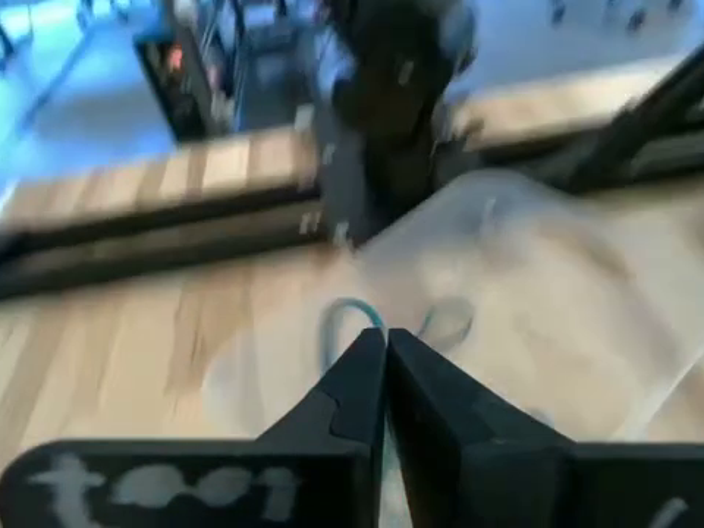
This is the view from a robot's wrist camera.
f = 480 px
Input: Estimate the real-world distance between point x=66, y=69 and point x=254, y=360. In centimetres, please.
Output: Estimated: 375 cm.
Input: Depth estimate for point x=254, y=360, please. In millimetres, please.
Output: Looks like 297 mm.
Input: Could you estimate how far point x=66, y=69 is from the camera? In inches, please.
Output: I'd estimate 127 in.
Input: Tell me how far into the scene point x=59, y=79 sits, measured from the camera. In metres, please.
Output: Looks like 3.09 m.
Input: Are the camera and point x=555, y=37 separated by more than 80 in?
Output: Yes
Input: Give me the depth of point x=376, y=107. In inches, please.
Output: Approximately 12 in.
